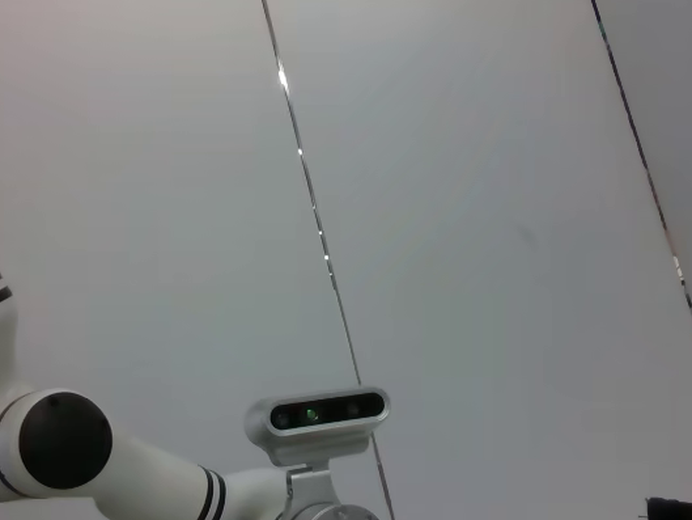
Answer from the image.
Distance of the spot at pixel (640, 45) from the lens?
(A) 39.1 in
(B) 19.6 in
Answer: (A) 39.1 in
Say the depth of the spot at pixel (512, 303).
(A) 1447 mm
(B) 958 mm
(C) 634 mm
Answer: (B) 958 mm
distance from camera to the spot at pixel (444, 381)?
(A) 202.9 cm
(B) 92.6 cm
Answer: (B) 92.6 cm
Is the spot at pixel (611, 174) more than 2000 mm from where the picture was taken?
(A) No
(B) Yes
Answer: (A) No
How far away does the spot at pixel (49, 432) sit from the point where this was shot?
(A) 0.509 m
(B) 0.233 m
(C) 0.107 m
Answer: (A) 0.509 m
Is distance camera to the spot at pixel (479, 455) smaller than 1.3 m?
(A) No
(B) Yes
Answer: (B) Yes
